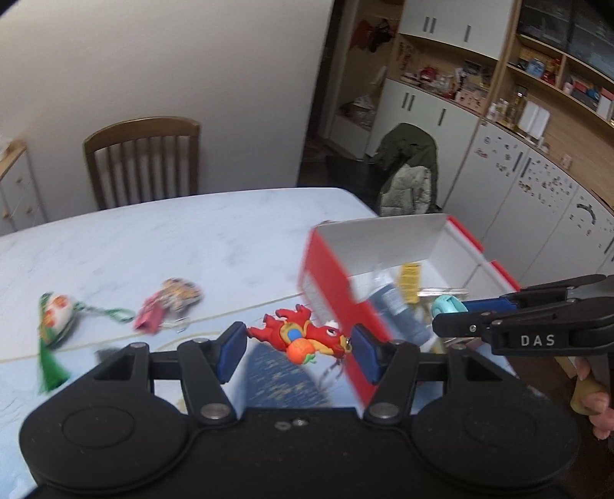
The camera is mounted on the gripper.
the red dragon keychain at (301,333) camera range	15 cm
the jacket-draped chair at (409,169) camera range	127 cm
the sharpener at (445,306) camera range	20 cm
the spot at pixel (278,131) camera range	122 cm
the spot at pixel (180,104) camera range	93 cm
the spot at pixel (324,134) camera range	302 cm
